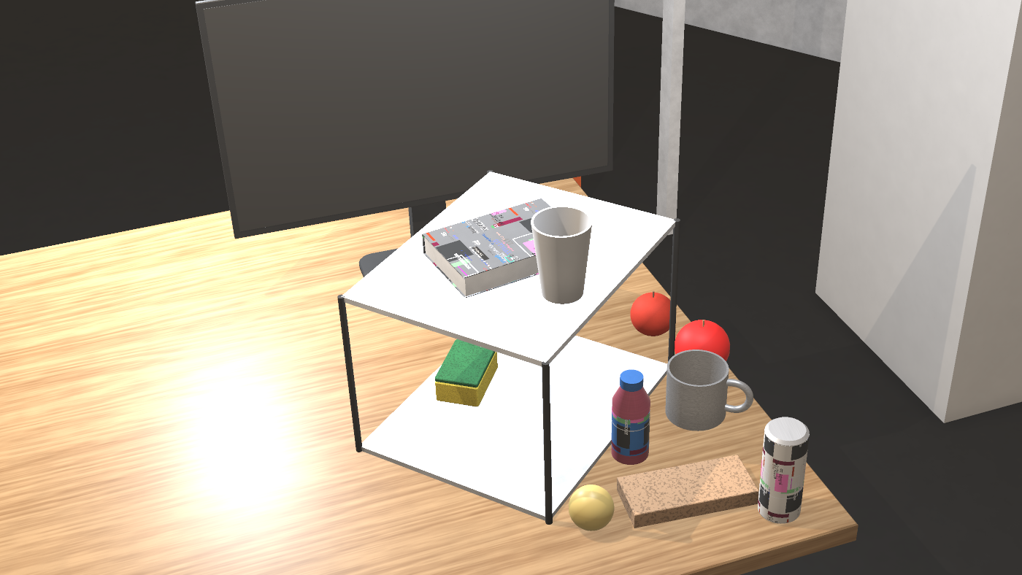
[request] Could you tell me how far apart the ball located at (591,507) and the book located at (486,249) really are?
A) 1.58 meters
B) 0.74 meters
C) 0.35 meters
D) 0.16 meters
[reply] C)
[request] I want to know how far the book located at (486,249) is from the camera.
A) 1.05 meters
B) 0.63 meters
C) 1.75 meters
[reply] C)
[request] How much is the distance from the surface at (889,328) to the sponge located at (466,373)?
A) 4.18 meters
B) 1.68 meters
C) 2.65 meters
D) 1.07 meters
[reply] B)
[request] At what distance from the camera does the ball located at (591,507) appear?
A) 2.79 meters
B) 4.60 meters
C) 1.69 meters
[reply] C)
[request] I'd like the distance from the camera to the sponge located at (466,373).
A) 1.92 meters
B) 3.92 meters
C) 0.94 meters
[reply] A)
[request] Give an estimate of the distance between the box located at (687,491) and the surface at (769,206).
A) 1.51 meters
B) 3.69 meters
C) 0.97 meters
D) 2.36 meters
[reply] D)
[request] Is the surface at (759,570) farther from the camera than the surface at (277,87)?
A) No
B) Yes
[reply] B)
